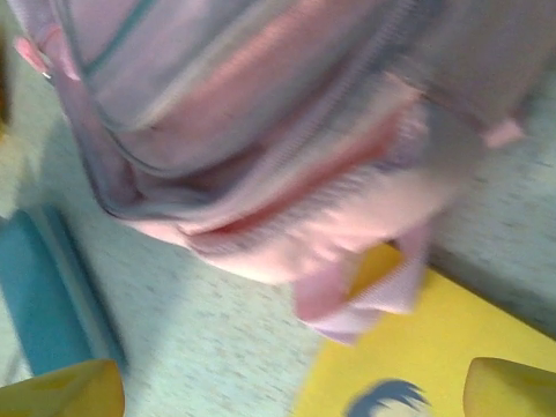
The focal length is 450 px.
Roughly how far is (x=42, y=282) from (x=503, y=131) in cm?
34.3

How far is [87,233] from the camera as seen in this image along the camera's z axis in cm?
37.5

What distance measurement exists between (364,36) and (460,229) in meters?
0.095

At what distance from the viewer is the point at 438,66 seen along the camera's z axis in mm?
146

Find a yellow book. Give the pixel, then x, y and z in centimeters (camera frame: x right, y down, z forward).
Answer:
(444, 350), at (7.2, 6.2, 19.4)

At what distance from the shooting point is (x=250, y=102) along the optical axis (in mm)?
200

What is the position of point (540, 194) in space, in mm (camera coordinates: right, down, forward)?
(108, -6, 182)

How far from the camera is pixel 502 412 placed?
0.254 feet

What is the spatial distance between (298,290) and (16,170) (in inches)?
13.76

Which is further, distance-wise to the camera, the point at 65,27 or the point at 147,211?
the point at 65,27

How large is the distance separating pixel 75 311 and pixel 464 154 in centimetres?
31.0

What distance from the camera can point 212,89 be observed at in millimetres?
209

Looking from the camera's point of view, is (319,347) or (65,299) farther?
(65,299)

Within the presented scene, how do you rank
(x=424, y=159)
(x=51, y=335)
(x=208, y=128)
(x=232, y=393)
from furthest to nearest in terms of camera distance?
(x=51, y=335) > (x=232, y=393) > (x=208, y=128) > (x=424, y=159)

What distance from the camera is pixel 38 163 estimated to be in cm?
41.5

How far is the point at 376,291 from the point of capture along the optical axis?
0.188 m

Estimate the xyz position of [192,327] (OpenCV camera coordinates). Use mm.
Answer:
(-58, 81, 307)

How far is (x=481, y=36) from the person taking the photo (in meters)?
0.147
